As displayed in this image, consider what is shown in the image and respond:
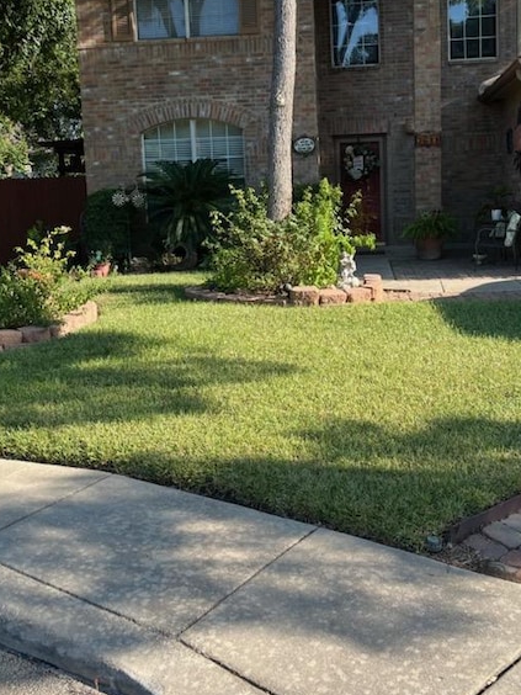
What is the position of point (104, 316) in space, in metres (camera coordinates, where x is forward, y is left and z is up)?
(8.69, 1.75, 0.36)

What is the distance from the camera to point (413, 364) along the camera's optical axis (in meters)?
5.88

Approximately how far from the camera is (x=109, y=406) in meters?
5.18

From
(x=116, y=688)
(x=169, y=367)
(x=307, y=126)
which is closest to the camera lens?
(x=116, y=688)

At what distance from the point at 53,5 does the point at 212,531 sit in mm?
18412

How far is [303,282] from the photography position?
30.2ft

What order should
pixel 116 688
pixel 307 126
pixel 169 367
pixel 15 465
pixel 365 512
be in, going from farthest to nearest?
1. pixel 307 126
2. pixel 169 367
3. pixel 15 465
4. pixel 365 512
5. pixel 116 688

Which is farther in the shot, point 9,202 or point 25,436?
point 9,202

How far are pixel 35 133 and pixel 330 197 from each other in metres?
25.1

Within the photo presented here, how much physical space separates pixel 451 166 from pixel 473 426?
11681mm

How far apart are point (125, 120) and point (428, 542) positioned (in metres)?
12.6

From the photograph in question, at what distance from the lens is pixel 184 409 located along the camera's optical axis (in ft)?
16.5

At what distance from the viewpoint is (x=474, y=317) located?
7.58 m

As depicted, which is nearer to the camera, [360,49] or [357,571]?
[357,571]

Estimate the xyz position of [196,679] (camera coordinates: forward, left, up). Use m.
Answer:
(2.54, 0.20, -1.05)

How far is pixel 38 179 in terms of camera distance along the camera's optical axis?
15.9 meters

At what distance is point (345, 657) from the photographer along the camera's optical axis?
2.57 m

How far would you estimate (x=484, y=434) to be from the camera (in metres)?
4.33

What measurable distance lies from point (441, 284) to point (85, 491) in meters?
7.34

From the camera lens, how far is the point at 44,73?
2075 cm

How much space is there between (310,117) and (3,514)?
1137 cm

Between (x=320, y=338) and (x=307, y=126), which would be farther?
(x=307, y=126)

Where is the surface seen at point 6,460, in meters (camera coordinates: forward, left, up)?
(4.57, 1.45, -0.64)
